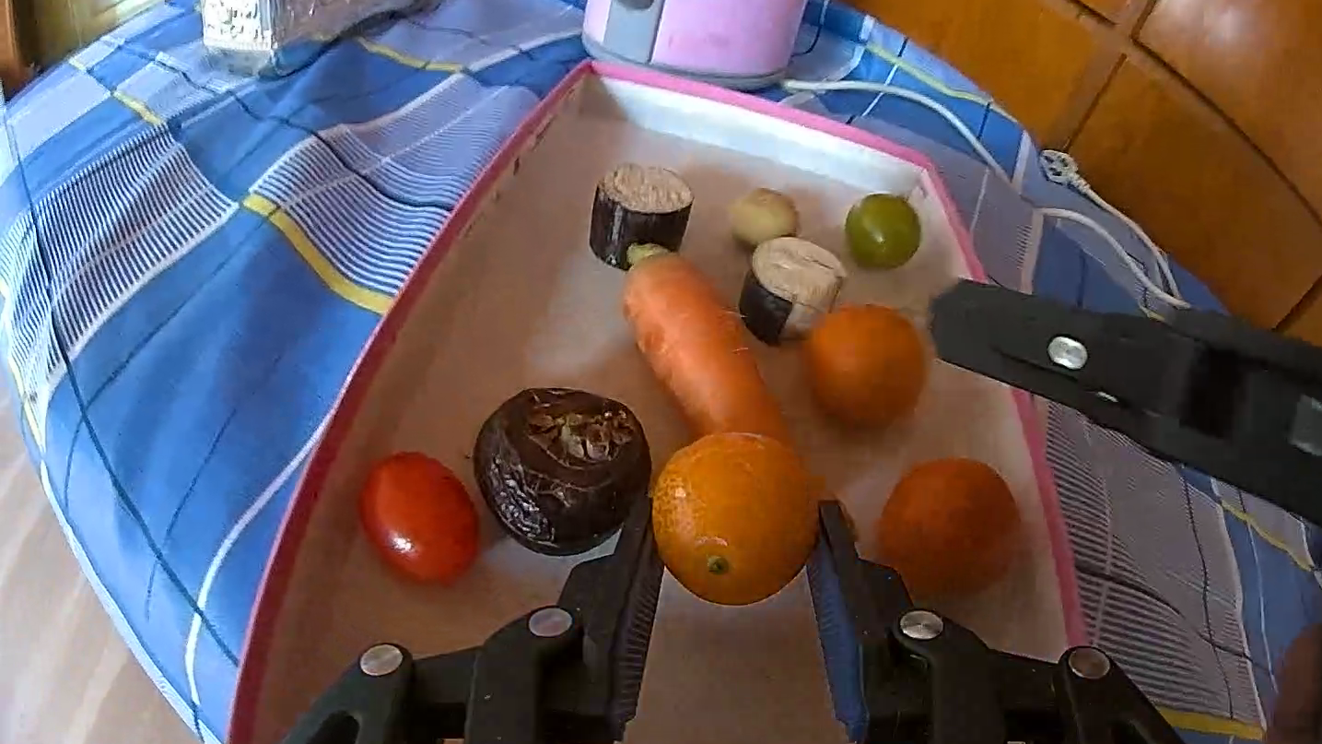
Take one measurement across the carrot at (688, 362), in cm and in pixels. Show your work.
Real size ≈ 2.6 cm
Edges: (656, 378), (743, 336)
Size in pixels = √((743 - 656)² + (378 - 336)²) = 97 px
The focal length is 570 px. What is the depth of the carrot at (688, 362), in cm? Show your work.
Depth = focal length × real size / size in pixels = 570 × 2.6 / 97 = 15.3 cm
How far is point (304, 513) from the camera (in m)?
0.088
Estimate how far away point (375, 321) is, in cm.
15.2
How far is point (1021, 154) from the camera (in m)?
0.404
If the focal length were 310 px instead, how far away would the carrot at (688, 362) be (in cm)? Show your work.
Depth = focal length × real size / size in pixels = 310 × 2.6 / 97 = 8.3 cm
